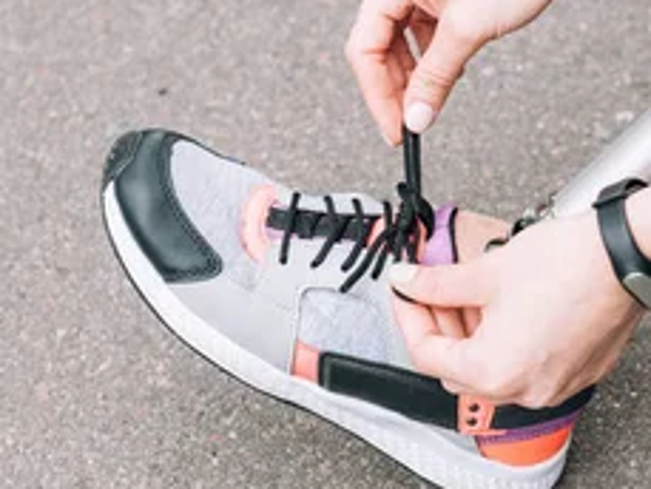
The camera sees the white rubber sole at pixel (x=325, y=402) at a depth of 1097 millimetres.
The longest side of the grey sneaker at pixel (x=314, y=308) is approximately 257 millimetres.
A straight line from the black smartwatch at pixel (x=629, y=251) to the grey sneaker at pixel (x=314, y=308) would be 186 millimetres long.
From the look of it, the sneaker toe cap at pixel (x=157, y=206) is 1101 millimetres from the camera.
